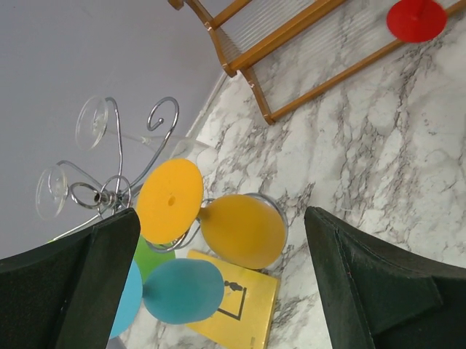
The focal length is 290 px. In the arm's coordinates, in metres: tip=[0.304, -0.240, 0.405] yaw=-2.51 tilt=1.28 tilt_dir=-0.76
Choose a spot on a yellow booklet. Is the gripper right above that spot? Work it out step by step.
Yellow booklet: at (240, 323)
Spot straight below the gripper: (354, 259)
Offset right in the image ~ -0.211 m
Offset up in the image ~ -0.106 m
Image right, in the arm's axes = (cos(yaw), sin(yaw)) = (cos(-2.51), sin(-2.51)) = (-0.807, -0.590)
Image up, in the arm's axes = (-sin(yaw), cos(yaw)) = (0.590, -0.807)
Move = offset right * image right + offset up * image up = -0.211 * (-0.807, -0.590) + (-0.106) * (0.590, -0.807) = (0.108, 0.210) m
New position = tip + move = (0.304, -0.240) + (0.108, 0.210) = (0.412, -0.030) m
Length of the move = sqrt(0.108**2 + 0.210**2) = 0.236 m
Lined up (within 0.02 m)? 0.236 >= 0.02, so no
